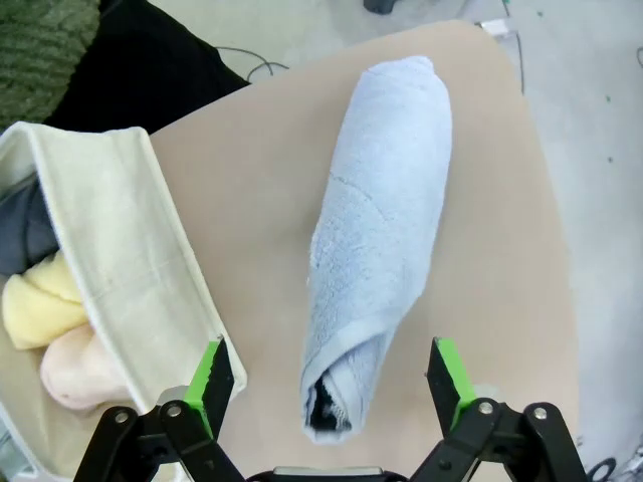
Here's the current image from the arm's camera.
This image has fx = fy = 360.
Input: depth check: the lavender-blue towel at (x=388, y=220) vs point (x=506, y=331), which is farther
Output: Point (x=506, y=331).
Input: Depth to point (x=39, y=155), please. Give it in cm.
Output: Approx. 17.2 centimeters.
Input: From where this photo was taken, how far away is point (x=368, y=245) in cm?
Output: Approx. 15.7 centimeters.
